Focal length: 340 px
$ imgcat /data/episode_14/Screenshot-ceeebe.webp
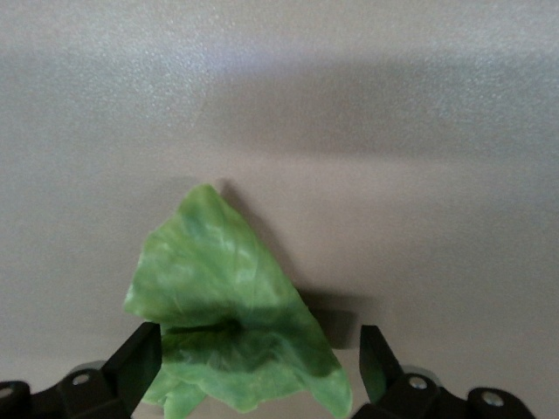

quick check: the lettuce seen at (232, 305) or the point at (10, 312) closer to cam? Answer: lettuce seen at (232, 305)
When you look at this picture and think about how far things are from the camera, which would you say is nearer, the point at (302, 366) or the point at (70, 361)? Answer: point at (302, 366)
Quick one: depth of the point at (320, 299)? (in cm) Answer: 14.8
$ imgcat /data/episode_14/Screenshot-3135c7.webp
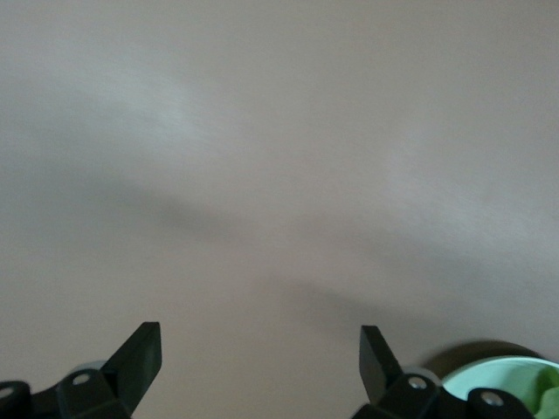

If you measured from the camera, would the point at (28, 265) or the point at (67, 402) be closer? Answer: point at (67, 402)
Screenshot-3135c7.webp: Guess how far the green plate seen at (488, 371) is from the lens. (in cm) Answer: 31.9
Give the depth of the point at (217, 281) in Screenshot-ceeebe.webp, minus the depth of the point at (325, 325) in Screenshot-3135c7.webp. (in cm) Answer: -20.5
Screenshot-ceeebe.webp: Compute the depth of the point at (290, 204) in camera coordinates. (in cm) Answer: 13.3
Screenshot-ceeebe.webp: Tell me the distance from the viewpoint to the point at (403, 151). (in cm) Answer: 12.3
